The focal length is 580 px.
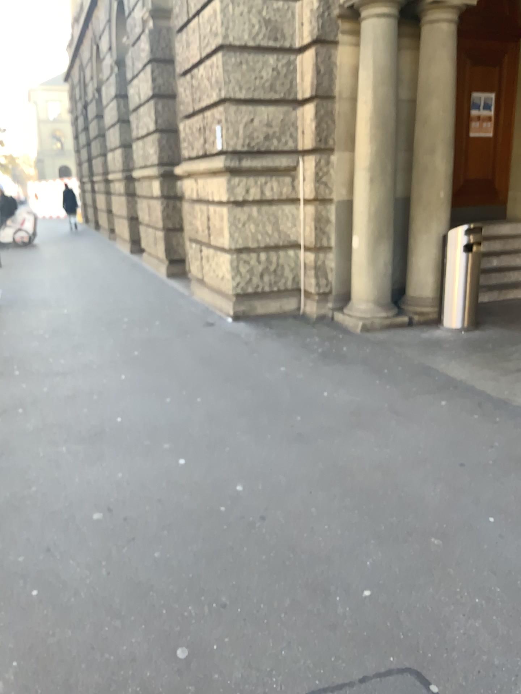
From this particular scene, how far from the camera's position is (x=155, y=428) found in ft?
12.2

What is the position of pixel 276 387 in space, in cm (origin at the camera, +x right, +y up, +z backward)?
(13, -36, -437)

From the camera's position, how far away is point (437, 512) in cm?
274

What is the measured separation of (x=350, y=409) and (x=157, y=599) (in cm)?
209

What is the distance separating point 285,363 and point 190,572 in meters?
2.69

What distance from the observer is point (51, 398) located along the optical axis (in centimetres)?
424

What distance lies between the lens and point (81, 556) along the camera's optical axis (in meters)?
2.46

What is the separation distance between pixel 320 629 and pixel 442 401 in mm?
2316

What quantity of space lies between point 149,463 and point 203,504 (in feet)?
1.81

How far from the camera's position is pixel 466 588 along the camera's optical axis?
225cm

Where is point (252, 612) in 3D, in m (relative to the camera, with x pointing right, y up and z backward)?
(-0.03, -1.00, -2.13)

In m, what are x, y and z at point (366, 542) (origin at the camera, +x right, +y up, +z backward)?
(0.46, -0.88, -2.53)

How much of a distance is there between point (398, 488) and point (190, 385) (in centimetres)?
197

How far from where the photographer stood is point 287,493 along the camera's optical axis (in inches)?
116

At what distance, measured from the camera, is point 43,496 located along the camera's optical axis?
294 cm

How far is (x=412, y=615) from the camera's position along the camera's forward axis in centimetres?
211

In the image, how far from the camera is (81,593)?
7.32 feet

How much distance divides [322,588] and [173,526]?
0.77m
